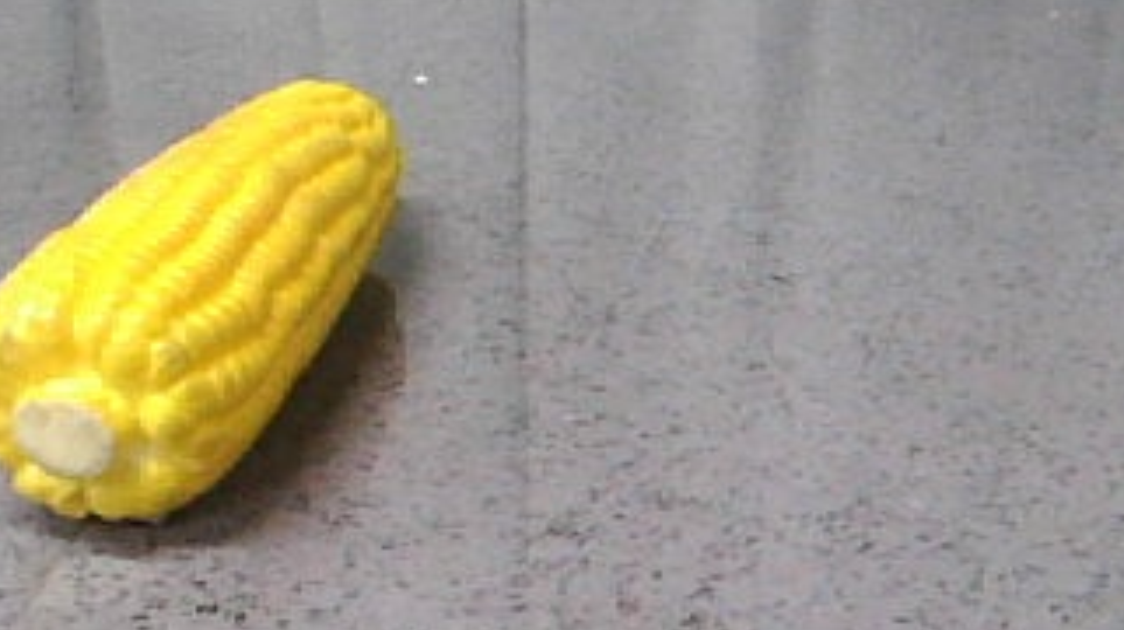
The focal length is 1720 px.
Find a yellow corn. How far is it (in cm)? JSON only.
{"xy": [127, 362], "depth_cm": 28.2}
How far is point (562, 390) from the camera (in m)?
0.360
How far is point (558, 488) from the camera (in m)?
0.322
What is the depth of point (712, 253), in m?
0.433
